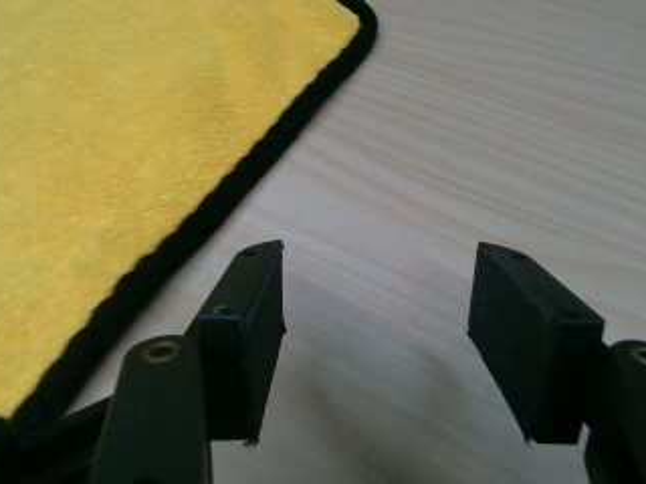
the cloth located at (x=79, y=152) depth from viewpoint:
16.2 cm
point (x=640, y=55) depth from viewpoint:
19.6 cm
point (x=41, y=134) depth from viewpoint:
16.7 cm
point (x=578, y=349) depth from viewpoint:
6.7 cm
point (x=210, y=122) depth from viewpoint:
17.0 cm
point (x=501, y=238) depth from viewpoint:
13.9 cm
